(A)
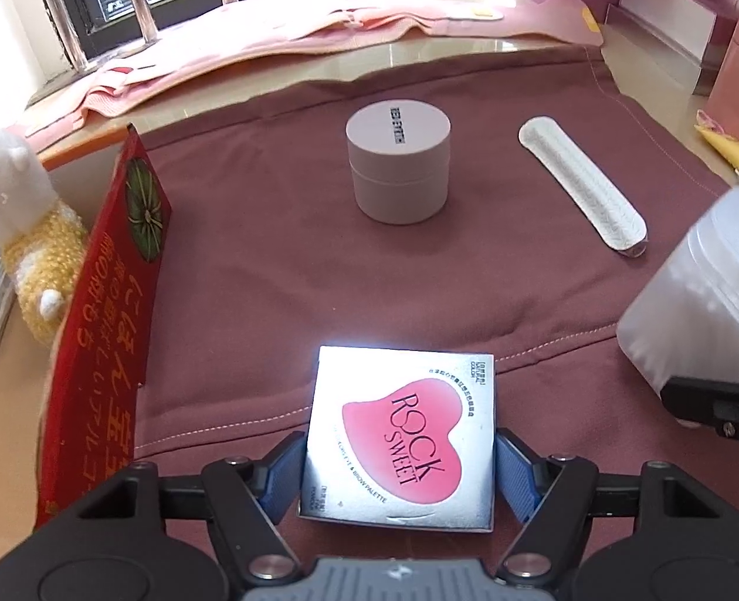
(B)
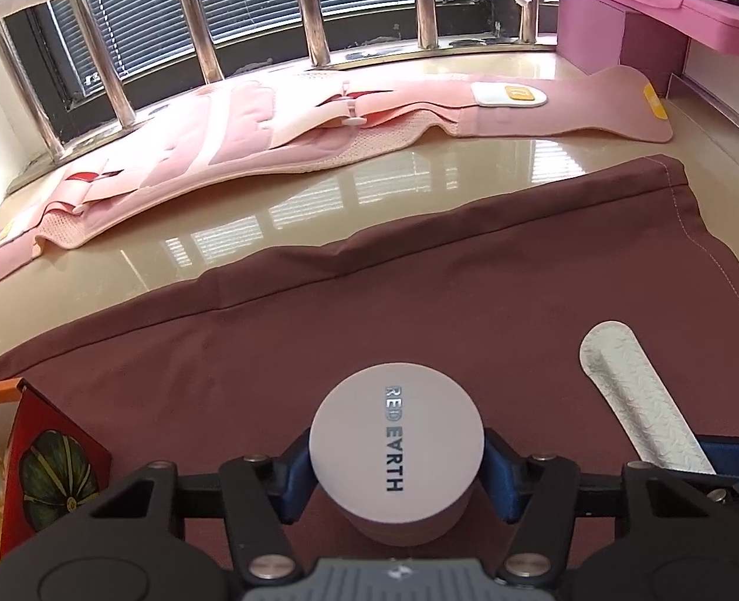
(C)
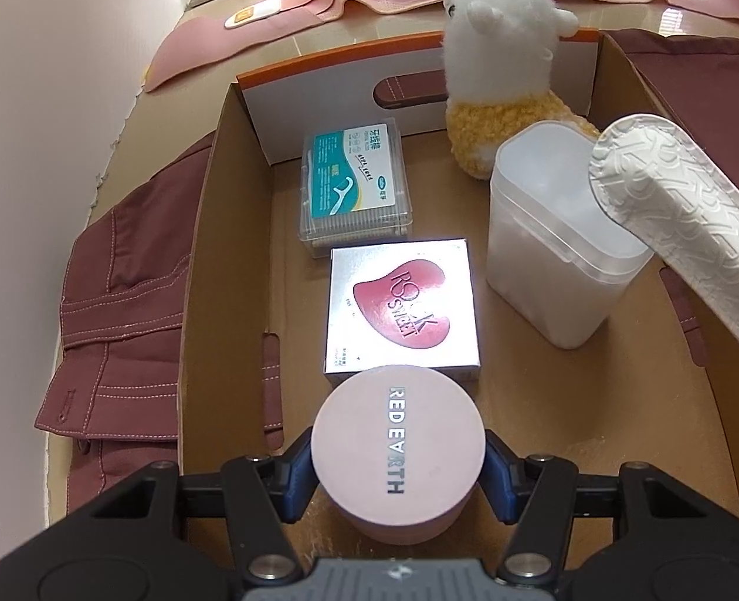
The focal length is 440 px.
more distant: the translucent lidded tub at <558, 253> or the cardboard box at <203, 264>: The cardboard box
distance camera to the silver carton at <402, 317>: 7.6 in
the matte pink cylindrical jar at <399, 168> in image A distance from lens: 8.4 in
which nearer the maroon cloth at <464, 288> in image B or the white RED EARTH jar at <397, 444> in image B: The white RED EARTH jar
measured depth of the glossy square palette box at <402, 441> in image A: 5.5 in
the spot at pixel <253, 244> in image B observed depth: 11.1 in
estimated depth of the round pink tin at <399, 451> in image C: 4.9 in
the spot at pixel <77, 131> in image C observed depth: 12.0 in
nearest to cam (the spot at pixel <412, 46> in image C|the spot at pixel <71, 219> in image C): The spot at pixel <412, 46> in image C
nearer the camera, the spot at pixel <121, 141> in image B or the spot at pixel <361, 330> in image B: The spot at pixel <361, 330> in image B
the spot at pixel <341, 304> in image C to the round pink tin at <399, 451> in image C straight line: 3.5 in
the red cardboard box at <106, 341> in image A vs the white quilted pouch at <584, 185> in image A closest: The red cardboard box
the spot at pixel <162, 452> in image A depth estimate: 6.9 in
